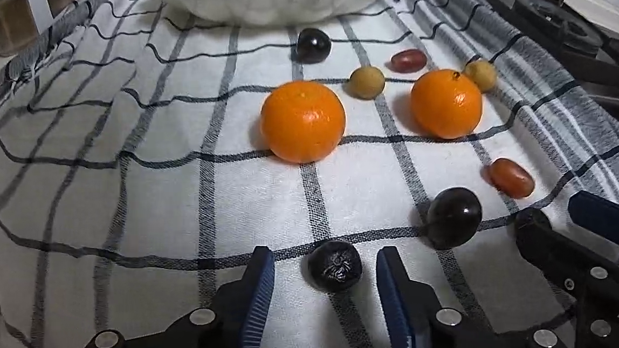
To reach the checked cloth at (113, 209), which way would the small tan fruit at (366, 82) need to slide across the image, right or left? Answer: Left.
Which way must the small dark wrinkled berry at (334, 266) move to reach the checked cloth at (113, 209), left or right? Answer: Left.
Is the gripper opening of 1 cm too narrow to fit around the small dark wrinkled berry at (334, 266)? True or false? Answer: True.
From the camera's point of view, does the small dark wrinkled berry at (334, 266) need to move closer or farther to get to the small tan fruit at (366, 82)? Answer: Farther.
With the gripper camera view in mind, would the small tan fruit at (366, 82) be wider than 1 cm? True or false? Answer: True.
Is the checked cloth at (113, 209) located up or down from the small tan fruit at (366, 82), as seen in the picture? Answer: Down.
